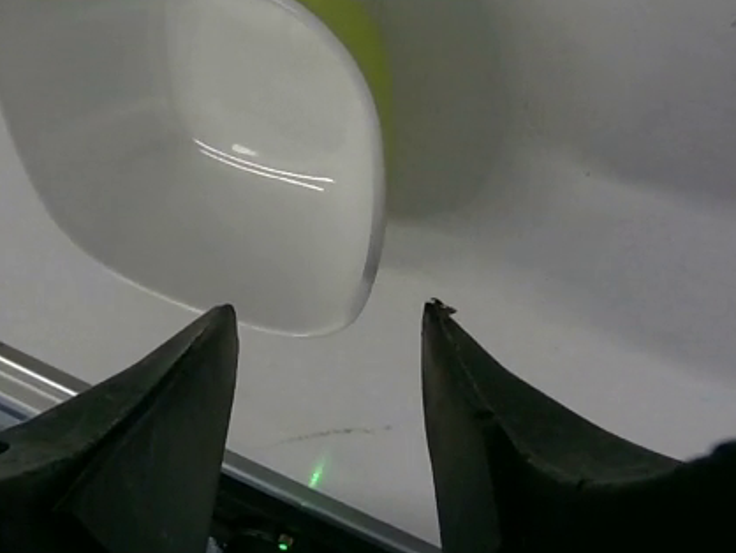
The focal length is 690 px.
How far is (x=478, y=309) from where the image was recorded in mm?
223

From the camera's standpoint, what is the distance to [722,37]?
142 mm

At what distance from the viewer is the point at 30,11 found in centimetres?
15.1

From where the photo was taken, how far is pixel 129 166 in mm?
200

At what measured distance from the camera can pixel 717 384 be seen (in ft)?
0.683

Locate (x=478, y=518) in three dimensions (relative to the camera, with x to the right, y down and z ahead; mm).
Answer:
(12, 27, 80)

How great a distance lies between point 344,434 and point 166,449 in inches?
8.57

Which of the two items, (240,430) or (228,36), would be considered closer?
(228,36)

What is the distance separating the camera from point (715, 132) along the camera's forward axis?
0.156 meters

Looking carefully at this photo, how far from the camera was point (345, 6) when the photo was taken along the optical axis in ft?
0.490

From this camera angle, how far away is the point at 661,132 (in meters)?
0.161

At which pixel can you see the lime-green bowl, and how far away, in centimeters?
(185, 136), 21.2 centimeters

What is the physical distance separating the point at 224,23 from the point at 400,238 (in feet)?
0.265

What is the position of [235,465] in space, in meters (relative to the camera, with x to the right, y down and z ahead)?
(-0.071, 0.100, 0.372)

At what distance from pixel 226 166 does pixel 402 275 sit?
0.217 feet

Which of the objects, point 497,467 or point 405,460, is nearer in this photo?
point 497,467

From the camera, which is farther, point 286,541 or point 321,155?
point 286,541

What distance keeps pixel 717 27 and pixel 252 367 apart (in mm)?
217
